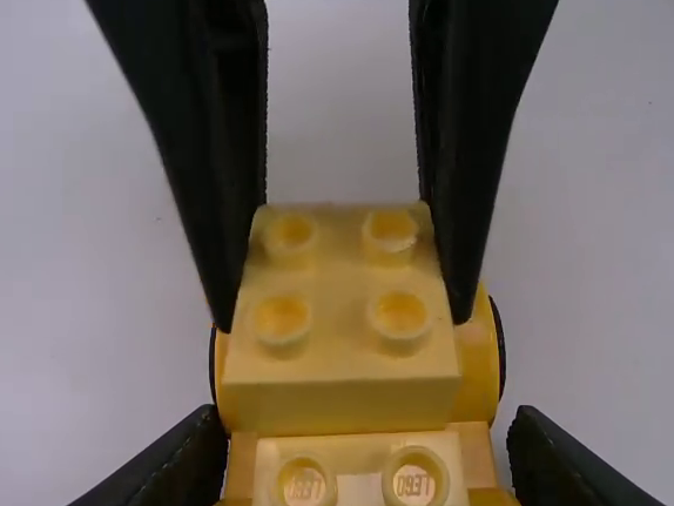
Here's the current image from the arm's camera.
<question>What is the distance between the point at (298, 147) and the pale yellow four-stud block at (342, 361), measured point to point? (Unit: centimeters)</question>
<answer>12.7 centimeters</answer>
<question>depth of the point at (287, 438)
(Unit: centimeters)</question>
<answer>7.4 centimeters</answer>
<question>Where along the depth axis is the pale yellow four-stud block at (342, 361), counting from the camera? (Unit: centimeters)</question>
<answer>6.9 centimeters</answer>
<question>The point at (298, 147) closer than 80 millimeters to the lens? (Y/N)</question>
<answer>N</answer>
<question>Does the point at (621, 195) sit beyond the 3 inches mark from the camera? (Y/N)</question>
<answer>Y</answer>
